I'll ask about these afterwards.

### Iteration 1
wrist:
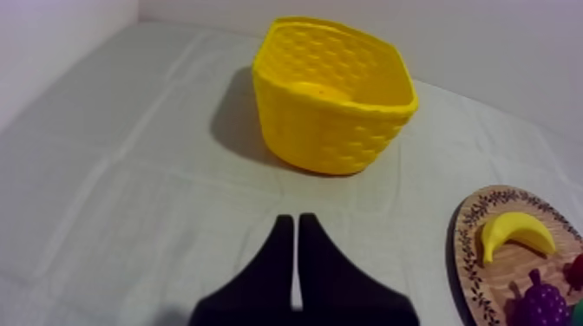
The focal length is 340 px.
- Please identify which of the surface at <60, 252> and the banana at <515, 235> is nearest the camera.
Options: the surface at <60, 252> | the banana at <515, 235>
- the surface at <60, 252>
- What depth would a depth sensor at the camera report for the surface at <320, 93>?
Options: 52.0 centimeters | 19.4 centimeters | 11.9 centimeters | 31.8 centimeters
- 52.0 centimeters

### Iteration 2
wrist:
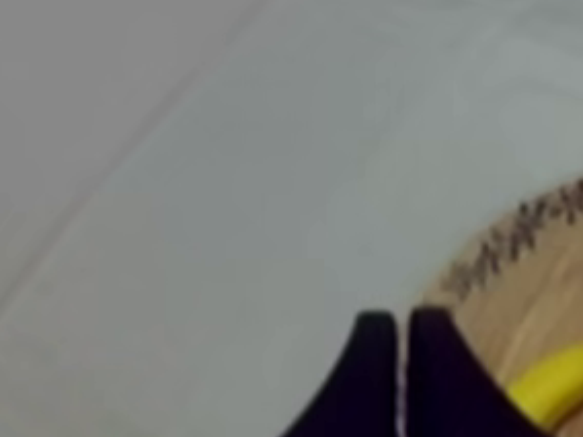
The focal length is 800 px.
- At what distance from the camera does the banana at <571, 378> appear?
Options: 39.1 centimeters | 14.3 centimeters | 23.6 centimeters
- 39.1 centimeters
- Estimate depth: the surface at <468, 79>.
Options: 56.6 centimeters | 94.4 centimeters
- 56.6 centimeters
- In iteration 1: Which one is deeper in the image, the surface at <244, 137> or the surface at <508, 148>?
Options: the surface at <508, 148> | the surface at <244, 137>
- the surface at <508, 148>
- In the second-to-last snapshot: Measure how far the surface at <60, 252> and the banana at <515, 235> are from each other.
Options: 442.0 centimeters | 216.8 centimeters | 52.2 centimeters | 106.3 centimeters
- 52.2 centimeters

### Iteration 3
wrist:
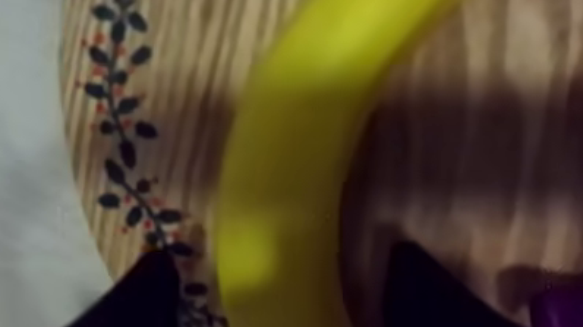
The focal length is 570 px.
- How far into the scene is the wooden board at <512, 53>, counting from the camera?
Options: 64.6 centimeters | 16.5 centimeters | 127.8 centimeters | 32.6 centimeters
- 16.5 centimeters

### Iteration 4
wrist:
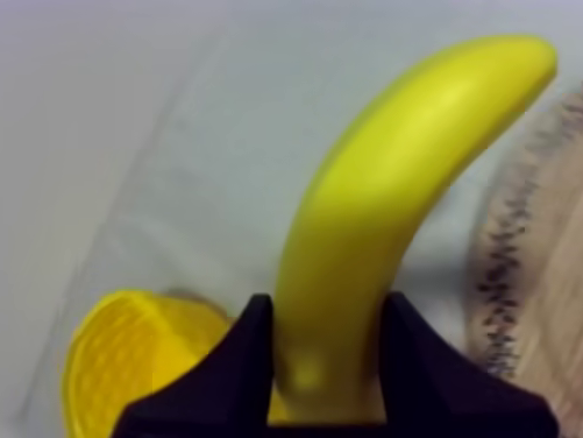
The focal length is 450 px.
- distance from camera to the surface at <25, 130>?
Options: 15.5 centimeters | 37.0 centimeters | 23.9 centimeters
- 37.0 centimeters

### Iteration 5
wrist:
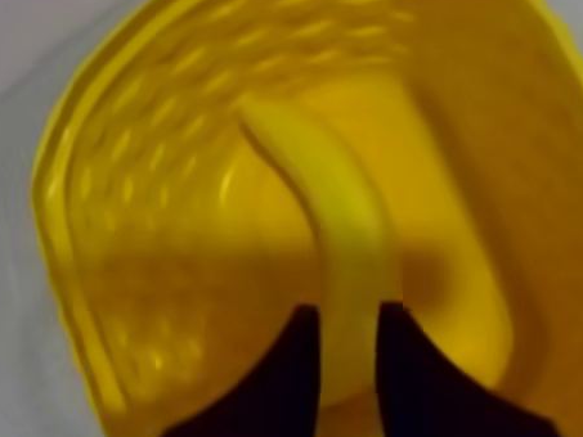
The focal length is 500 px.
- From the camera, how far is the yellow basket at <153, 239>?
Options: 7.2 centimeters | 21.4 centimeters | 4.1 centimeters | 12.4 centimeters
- 21.4 centimeters
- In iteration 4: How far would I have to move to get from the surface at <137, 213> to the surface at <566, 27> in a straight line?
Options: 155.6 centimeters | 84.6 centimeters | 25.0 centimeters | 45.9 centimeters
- 45.9 centimeters

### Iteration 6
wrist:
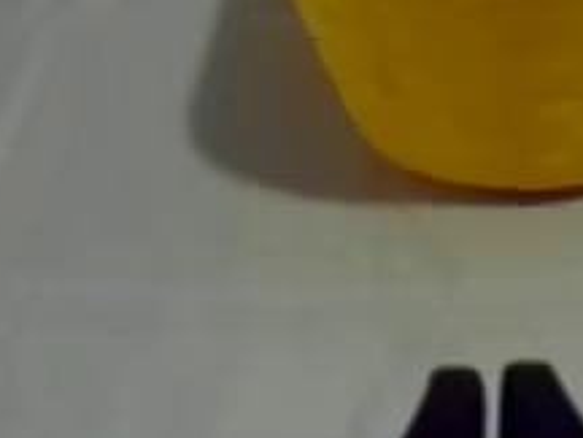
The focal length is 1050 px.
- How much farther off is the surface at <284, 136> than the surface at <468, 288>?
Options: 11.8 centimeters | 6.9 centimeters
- 6.9 centimeters
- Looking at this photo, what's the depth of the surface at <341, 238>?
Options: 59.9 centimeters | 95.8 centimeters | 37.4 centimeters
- 37.4 centimeters
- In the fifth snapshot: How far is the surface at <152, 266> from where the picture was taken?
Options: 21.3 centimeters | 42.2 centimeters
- 21.3 centimeters
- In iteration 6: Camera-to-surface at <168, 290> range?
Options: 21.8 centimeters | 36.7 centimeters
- 36.7 centimeters
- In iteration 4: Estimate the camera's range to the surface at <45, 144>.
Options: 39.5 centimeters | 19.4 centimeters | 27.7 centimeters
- 39.5 centimeters
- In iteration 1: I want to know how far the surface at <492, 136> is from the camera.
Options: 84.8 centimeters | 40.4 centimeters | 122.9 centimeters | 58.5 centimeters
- 58.5 centimeters
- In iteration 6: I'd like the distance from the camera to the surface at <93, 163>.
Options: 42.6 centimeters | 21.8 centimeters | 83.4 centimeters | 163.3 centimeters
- 42.6 centimeters
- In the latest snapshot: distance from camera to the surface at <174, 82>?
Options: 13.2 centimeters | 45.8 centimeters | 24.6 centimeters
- 45.8 centimeters
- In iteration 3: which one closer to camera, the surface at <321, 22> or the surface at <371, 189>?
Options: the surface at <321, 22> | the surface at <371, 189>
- the surface at <321, 22>
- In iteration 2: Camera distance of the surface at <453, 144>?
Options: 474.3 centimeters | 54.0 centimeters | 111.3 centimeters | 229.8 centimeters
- 54.0 centimeters
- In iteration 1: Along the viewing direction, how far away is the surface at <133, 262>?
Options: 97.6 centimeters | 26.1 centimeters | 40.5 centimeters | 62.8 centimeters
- 26.1 centimeters
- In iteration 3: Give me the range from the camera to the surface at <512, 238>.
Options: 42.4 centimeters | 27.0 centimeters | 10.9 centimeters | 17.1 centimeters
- 17.1 centimeters
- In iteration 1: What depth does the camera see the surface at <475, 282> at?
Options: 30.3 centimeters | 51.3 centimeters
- 30.3 centimeters
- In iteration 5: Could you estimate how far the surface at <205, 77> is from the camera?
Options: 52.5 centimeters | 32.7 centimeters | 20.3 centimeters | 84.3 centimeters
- 20.3 centimeters
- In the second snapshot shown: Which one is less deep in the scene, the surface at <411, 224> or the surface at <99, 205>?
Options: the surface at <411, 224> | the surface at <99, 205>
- the surface at <411, 224>
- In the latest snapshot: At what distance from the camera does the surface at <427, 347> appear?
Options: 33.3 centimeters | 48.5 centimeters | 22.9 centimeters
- 33.3 centimeters
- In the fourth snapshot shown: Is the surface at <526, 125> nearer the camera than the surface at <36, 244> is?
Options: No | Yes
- Yes
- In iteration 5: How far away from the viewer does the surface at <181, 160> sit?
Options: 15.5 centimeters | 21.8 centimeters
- 21.8 centimeters
